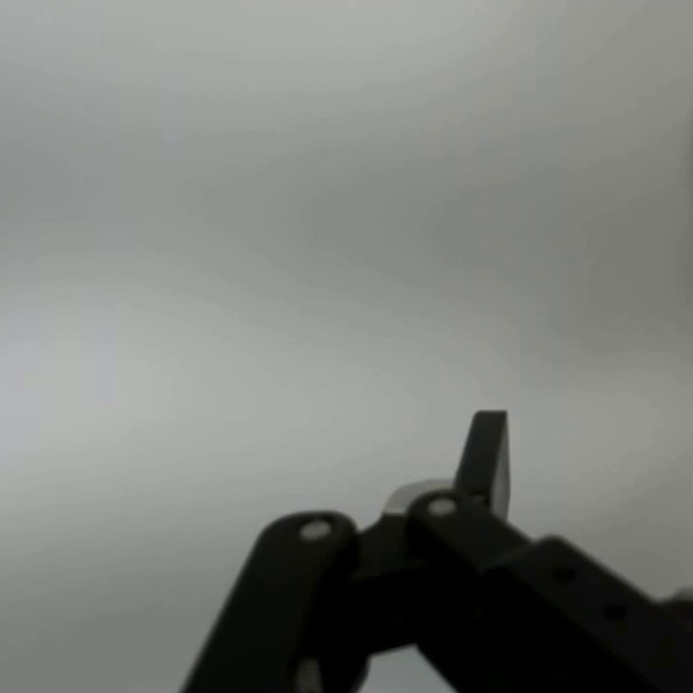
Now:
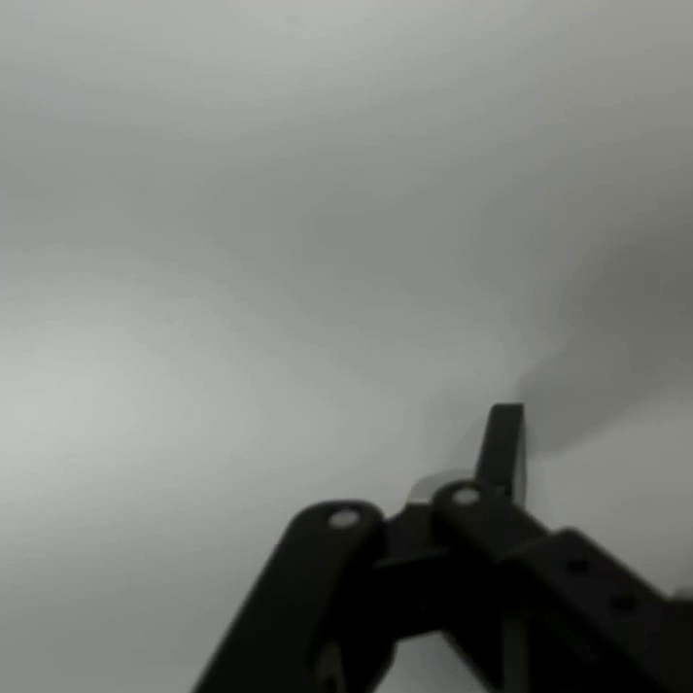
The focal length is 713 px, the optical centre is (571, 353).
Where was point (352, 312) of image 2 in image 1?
[437, 225]
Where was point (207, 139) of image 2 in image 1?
[347, 94]
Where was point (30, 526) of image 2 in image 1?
[203, 361]
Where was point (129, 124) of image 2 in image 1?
[295, 81]
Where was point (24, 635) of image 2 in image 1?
[191, 440]
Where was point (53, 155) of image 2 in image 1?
[242, 99]
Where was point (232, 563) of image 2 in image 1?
[339, 402]
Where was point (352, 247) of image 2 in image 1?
[441, 178]
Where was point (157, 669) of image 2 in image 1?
[280, 474]
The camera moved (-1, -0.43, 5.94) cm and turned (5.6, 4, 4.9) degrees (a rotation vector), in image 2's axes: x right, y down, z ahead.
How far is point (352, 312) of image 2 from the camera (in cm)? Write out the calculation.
Match in image 1: (437, 225)
Lens distortion: small
Without the rotation = (437, 225) rotated by (-5.6, -4, -4.9) degrees = (379, 308)
Parallax in x = 379 - 352 = 27 px
Pixels from centre = 379 - 571 = -192 px
Depth = (focal length * move right - pixels from centre * move ahead) / parallax = (713 * (-1) - (-192) * 5.94) / 27 = (-713 - (-1140.48)) / 27 = 427.48 / 27 = 15.8 cm
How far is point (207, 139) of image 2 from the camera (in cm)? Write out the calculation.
Match in image 1: (347, 94)
Lens distortion: small
Without the rotation = (347, 94) rotated by (-5.6, -4, -4.9) degrees = (280, 187)
Parallax in x = 280 - 207 = 73 px
Pixels from centre = 280 - 571 = -291 px
Depth = (focal length * move right - pixels from centre * move ahead) / parallax = (713 * (-1) - (-291) * 5.94) / 73 = (-713 - (-1728.54)) / 73 = 1015.54 / 73 = 13.9 cm
